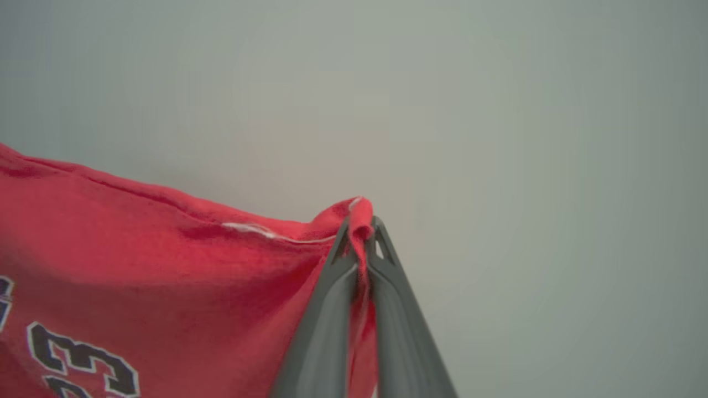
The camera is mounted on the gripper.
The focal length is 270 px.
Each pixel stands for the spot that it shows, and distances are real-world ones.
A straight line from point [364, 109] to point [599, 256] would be 34.1 cm long.
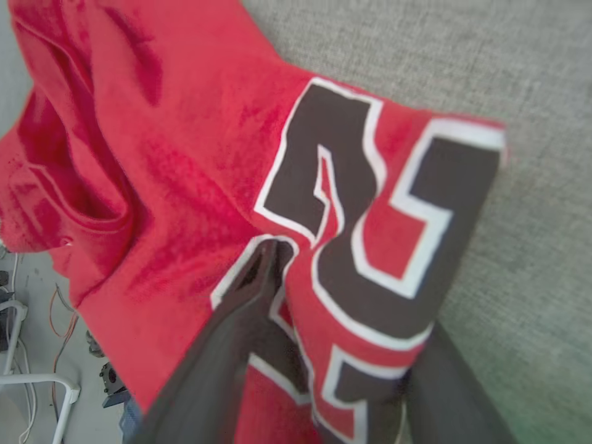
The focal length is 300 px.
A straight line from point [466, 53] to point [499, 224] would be 3.7 cm long.
